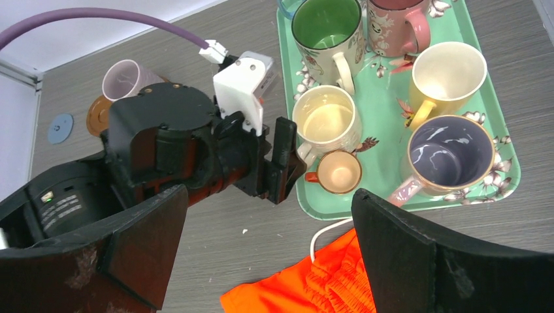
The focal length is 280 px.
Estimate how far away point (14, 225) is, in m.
0.192
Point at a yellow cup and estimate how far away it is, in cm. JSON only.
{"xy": [449, 72], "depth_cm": 38.1}
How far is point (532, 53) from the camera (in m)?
0.412
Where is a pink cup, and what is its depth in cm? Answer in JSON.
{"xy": [398, 32], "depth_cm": 40.8}
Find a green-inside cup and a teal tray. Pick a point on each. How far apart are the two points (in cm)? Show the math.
Green-inside cup: at (326, 19), depth ≈ 46.3 cm
Teal tray: at (381, 81), depth ≈ 47.3 cm
Difference in the image plane ≈ 13.7 cm
Depth difference = 47.3 - 46.3 = 1.0 cm
Straight-line distance = sqrt(difference in the image plane^2 + depth difference^2) = sqrt(13.7^2 + 1.0^2) = 13.7 cm
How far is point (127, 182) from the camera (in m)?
0.207
